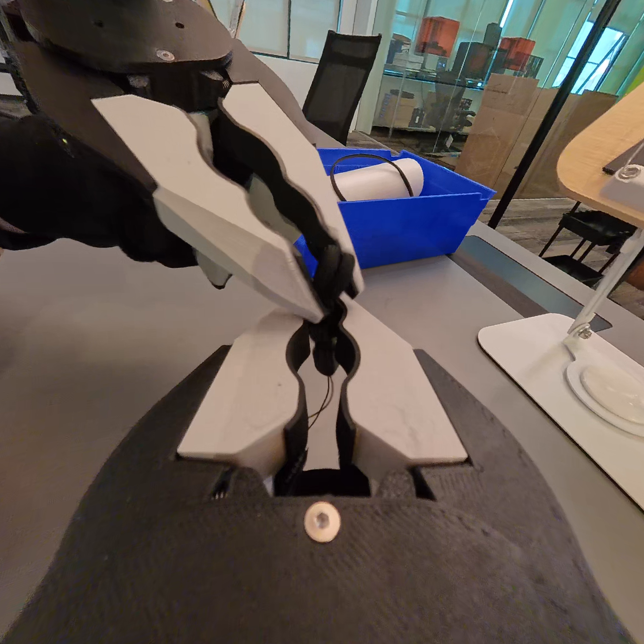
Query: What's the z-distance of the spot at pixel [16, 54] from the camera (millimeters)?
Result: Approx. 95 millimeters
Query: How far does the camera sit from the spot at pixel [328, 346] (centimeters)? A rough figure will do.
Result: Approx. 13 centimeters
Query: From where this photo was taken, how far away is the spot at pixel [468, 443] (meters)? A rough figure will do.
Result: Approx. 0.07 meters
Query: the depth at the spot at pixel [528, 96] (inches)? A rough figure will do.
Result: Approx. 98 inches
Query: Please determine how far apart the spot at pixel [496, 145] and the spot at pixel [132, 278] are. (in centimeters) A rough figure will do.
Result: Approx. 353 centimeters
